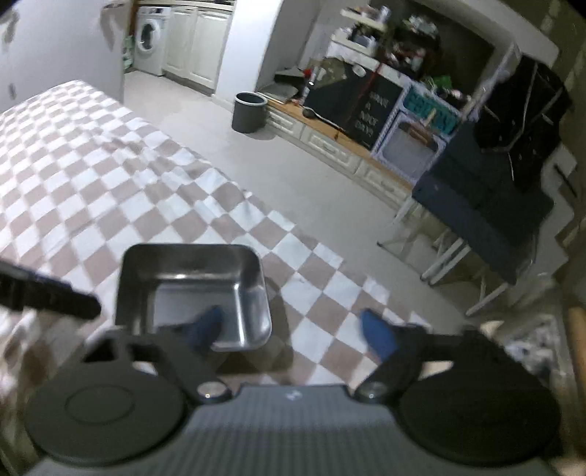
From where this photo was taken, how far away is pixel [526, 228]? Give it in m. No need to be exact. About 1.21 metres.
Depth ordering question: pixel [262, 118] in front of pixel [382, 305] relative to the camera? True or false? False.
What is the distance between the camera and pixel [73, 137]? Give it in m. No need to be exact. About 0.33 metres.
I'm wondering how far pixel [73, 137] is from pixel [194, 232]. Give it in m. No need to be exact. About 0.32 metres.
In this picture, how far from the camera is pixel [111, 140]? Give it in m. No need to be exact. About 0.35 metres.
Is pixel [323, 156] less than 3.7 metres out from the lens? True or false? True.
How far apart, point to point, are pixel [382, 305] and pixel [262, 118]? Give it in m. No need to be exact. About 1.89 metres.
